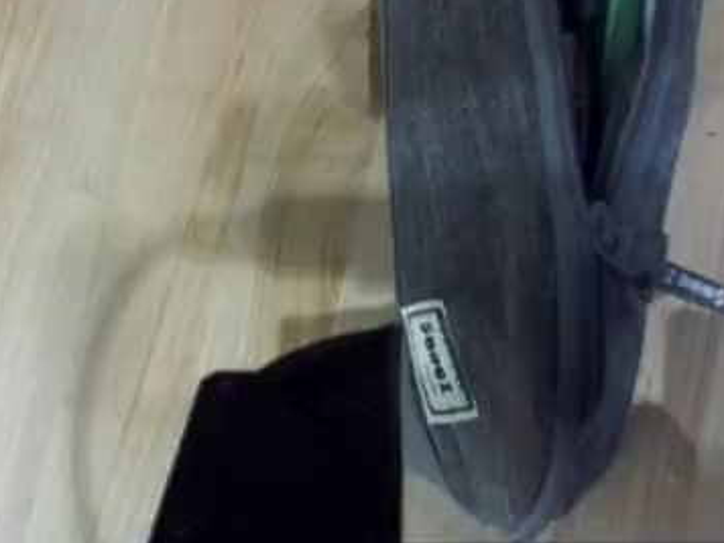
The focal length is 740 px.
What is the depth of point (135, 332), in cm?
27.1
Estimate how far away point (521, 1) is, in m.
0.200
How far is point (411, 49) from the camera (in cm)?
22.6
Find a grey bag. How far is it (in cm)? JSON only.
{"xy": [529, 240], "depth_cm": 19.9}
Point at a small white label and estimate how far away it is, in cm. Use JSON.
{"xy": [448, 403], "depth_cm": 21.7}
